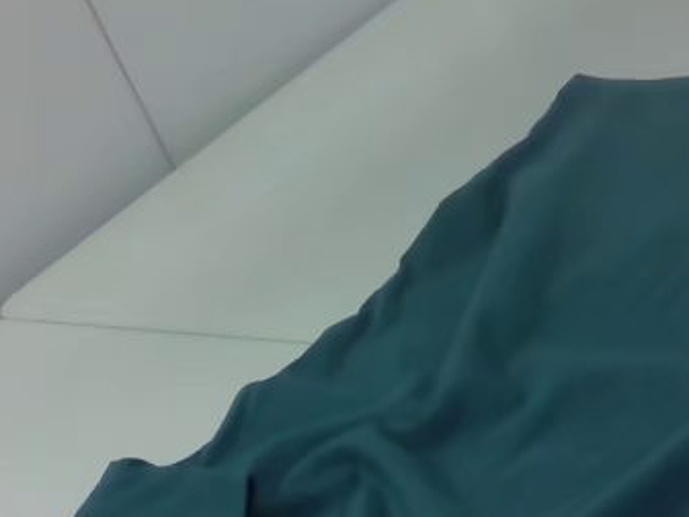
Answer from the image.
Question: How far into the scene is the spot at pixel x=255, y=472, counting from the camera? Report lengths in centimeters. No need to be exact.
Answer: Its depth is about 53 centimeters.

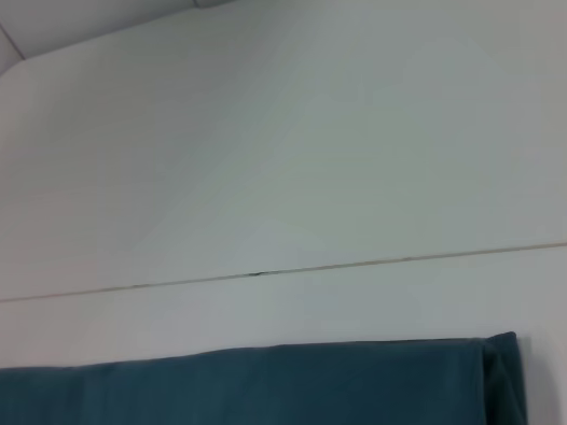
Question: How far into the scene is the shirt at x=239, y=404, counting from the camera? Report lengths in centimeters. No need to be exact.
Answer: Its depth is about 37 centimeters.

